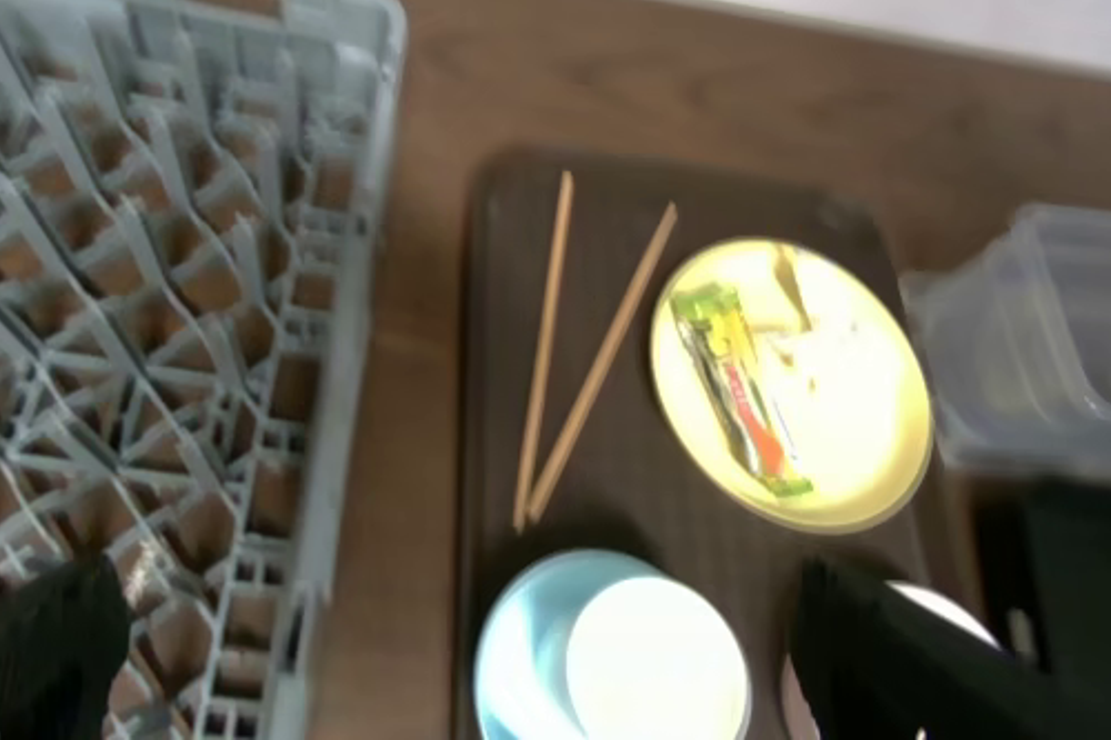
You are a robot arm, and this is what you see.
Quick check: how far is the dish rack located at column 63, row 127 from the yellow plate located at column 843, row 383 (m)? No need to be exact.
0.50 meters
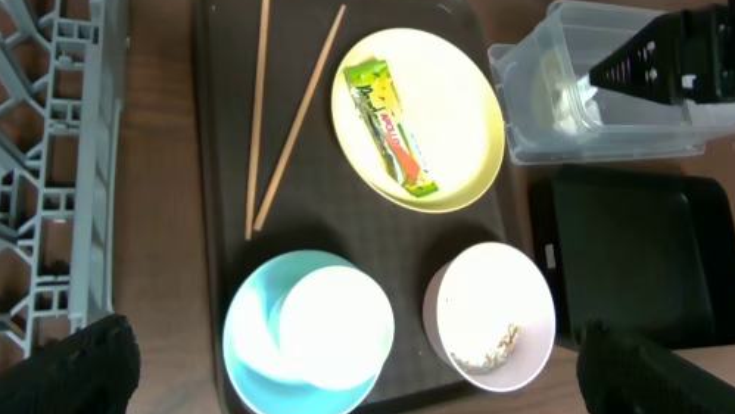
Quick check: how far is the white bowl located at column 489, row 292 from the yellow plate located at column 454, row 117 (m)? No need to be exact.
0.18 meters
